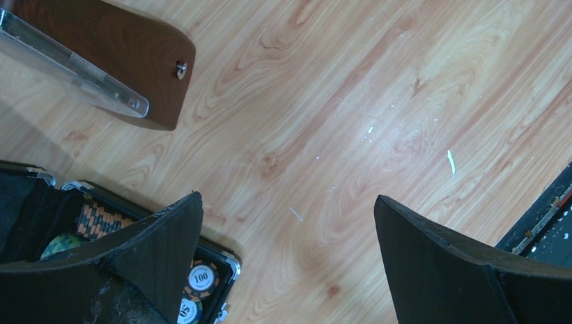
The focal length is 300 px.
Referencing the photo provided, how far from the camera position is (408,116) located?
13.93 inches

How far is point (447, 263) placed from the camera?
8.0 centimetres

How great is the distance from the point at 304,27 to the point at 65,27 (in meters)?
0.24

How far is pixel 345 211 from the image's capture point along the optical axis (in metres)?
0.36

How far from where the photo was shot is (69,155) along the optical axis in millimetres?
350

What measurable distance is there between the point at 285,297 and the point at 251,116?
0.22 meters

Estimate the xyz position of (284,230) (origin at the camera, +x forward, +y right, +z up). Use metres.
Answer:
(0.357, -0.001, -0.082)

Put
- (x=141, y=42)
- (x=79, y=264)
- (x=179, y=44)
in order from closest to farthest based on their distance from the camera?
1. (x=79, y=264)
2. (x=141, y=42)
3. (x=179, y=44)

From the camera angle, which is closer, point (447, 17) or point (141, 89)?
point (141, 89)

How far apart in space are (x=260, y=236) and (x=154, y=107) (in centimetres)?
18.3

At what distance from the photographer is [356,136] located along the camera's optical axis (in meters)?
0.35

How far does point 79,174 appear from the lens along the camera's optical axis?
0.35m

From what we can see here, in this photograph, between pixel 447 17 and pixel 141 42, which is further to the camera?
pixel 447 17

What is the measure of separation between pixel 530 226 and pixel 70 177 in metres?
0.57

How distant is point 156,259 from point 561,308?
0.10 metres

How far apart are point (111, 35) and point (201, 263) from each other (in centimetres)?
23.8

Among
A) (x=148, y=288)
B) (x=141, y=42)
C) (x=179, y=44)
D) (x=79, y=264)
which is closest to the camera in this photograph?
(x=79, y=264)

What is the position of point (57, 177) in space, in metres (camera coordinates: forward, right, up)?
(0.351, -0.265, -0.018)

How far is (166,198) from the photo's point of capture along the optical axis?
354mm

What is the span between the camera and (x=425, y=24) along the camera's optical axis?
0.35 meters

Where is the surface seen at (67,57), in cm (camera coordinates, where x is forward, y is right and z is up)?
(18.8, -13.6, 6.5)

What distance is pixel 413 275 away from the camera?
0.333 ft

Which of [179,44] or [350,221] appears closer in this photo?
[179,44]
